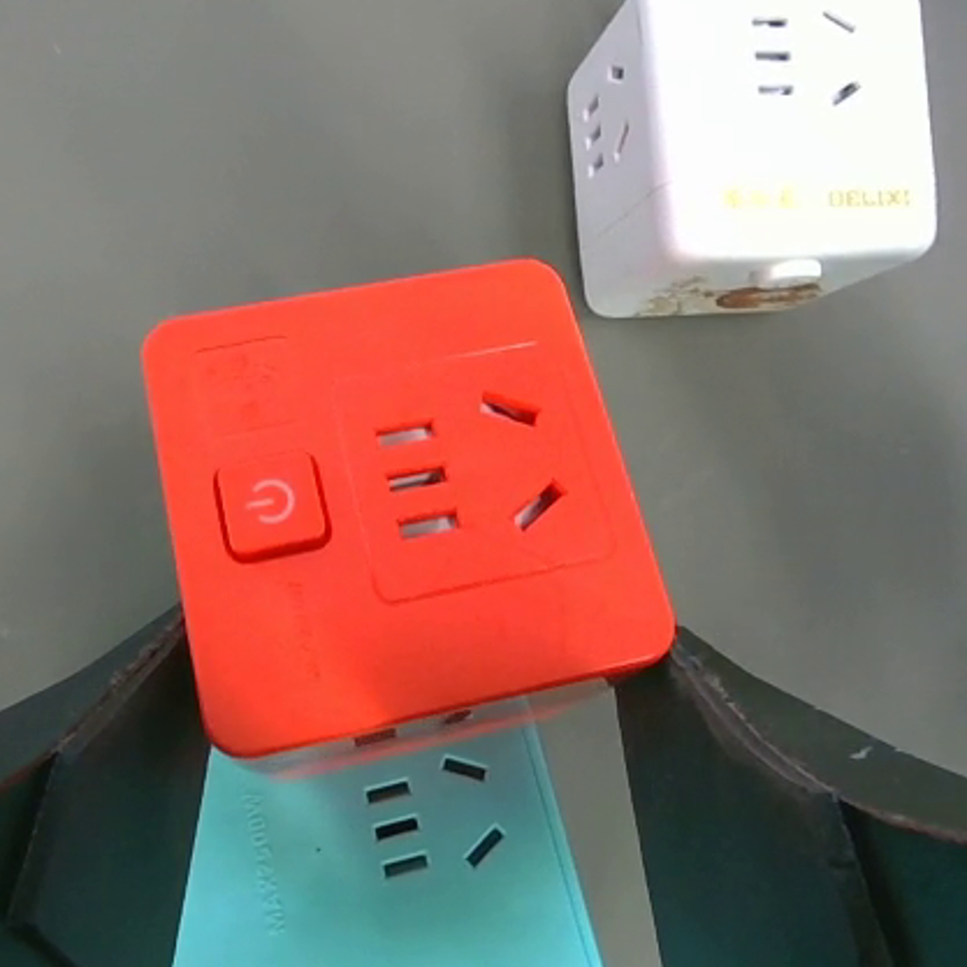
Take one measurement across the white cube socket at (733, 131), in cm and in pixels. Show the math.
Actual span ≈ 7.1 cm
Edges: (572, 143), (928, 118)
Apparent span = √((928 - 572)² + (143 - 118)²) = 357 px
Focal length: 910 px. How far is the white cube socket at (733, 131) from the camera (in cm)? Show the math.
Depth = focal length · actual span / apparent span = 910 · 7.1 / 357 = 18.1 cm
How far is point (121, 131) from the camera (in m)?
0.20
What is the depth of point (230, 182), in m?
0.20
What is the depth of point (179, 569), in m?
0.11
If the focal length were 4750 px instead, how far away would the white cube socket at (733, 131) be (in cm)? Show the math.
Depth = focal length · actual span / apparent span = 4750 · 7.1 / 357 = 94.5 cm
